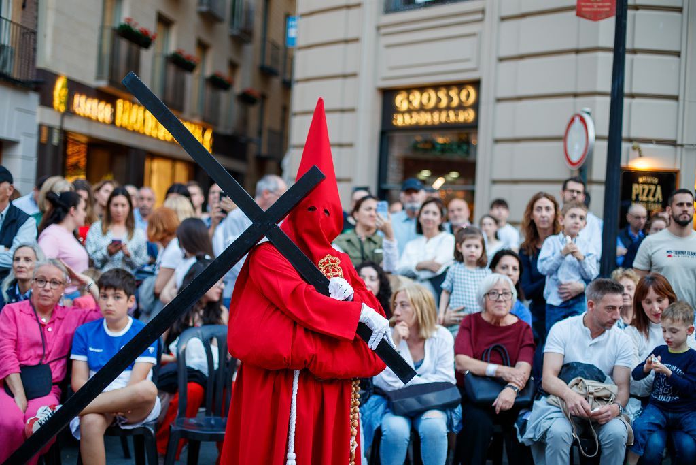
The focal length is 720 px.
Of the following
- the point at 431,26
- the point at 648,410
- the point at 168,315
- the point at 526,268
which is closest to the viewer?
the point at 168,315

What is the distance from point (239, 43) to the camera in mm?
24609

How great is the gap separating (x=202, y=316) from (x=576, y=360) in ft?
10.2

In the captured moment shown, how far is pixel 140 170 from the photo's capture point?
770 inches

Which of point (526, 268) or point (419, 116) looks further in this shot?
point (419, 116)

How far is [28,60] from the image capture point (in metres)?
12.6

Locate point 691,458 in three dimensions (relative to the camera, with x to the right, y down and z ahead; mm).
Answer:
(2383, 1565, 5027)

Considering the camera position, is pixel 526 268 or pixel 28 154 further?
pixel 28 154

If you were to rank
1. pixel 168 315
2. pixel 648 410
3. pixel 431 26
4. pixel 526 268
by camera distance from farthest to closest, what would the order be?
pixel 431 26, pixel 526 268, pixel 648 410, pixel 168 315

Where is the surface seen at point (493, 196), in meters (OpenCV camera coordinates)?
(2.23, -0.55, 11.09)

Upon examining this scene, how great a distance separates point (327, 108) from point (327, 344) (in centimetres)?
974

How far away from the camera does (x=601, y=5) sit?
24.0 ft

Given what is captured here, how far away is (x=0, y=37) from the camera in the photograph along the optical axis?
921cm

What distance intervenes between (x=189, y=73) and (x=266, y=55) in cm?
572

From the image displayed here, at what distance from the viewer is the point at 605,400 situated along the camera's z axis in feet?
16.8

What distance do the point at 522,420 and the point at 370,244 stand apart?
105 inches

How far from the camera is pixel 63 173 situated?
54.4 ft

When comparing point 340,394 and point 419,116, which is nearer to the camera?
point 340,394

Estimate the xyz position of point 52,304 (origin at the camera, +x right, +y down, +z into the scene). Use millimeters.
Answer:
(-2152, 525, 5281)

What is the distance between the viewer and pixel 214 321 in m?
6.29

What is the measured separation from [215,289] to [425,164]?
6.86 meters

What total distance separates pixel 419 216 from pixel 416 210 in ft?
3.32

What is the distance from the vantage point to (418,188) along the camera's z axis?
356 inches
